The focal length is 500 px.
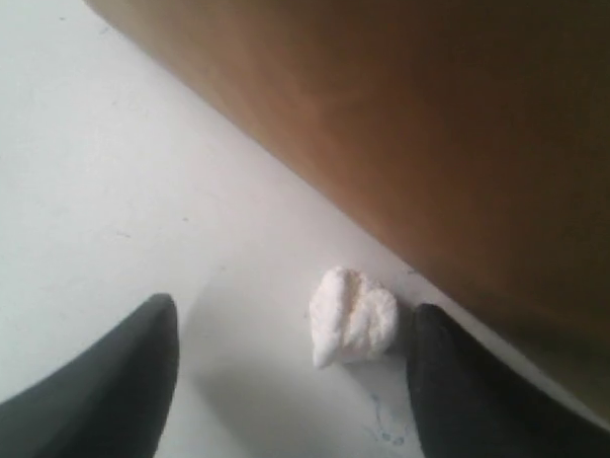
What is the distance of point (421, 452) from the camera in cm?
12.6

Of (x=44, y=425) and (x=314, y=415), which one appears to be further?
(x=314, y=415)

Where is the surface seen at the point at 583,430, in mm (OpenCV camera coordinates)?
(39, 28, 73)

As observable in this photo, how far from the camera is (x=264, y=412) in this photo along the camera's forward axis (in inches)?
5.05

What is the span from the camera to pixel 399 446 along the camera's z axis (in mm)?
126

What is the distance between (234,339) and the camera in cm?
13.0

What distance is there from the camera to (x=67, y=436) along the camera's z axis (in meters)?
0.065

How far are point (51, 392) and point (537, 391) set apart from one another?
7.7cm

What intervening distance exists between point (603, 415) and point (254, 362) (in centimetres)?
8.1

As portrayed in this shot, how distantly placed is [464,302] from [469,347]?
0.019 meters

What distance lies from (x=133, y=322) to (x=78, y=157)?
0.060m

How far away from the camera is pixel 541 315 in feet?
0.240

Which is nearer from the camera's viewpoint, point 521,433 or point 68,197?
point 521,433

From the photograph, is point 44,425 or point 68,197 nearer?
point 44,425

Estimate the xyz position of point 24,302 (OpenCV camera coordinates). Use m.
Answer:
(-0.074, 0.019, 0.133)

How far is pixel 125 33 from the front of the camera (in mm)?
130

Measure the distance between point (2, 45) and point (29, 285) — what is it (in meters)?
0.069

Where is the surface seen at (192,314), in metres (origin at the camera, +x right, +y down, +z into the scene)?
(-0.029, 0.022, 0.131)

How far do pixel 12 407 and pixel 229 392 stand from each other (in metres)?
0.064

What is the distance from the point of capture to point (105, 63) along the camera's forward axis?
139 millimetres

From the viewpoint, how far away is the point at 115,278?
132 mm
